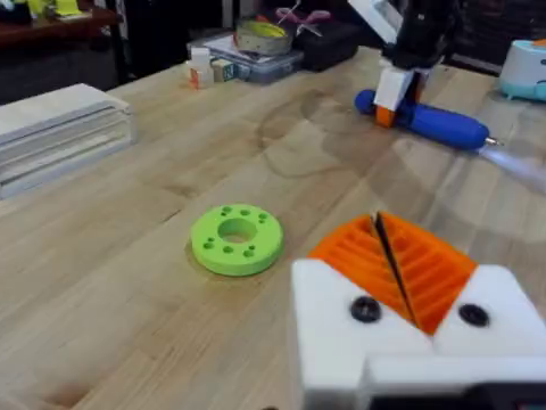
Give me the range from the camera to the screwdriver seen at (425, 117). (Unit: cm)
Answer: 59.8 centimetres
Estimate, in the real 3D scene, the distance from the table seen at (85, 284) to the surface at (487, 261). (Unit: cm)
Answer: 38.2 centimetres
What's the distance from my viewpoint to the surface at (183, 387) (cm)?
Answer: 29.2 centimetres
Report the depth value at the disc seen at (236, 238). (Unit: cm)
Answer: 41.5 centimetres
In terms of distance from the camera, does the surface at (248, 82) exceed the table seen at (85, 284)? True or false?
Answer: true
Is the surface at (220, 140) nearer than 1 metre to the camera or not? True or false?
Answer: true
